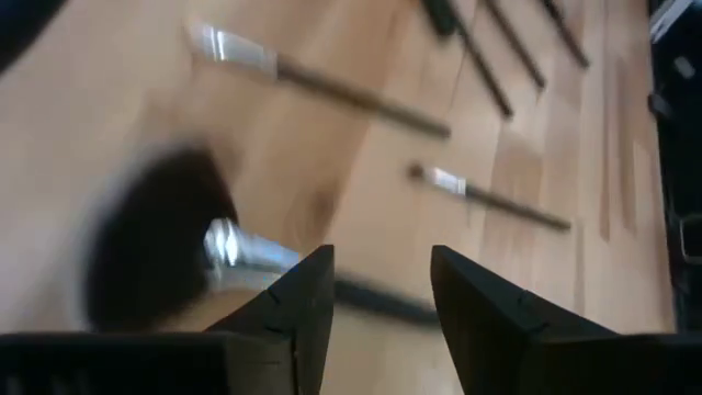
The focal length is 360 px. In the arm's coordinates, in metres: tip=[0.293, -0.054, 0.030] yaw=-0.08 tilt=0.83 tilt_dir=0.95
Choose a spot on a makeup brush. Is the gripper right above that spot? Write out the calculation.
Makeup brush: at (221, 45)
Going straight down, the gripper lands at: (326, 278)
Error right in the image ≈ -0.053 m
Error up in the image ≈ 0.090 m
Image right, in the arm's axes = (cos(yaw), sin(yaw)) = (cos(-0.08), sin(-0.08)) = (0.997, -0.080)
Image up, in the arm's axes = (-sin(yaw), cos(yaw)) = (0.080, 0.997)
Move = error right · image right + error up · image up = -0.053 · (0.997, -0.080) + 0.090 · (0.080, 0.997) = (-0.046, 0.094) m
Target = tip + move = (0.293, -0.054) + (-0.046, 0.094) = (0.247, 0.040) m
Distance to move = √((-0.046)² + 0.094²) = 0.105 m
Lined up (within 0.02 m)? 0.105 ≥ 0.02, so no
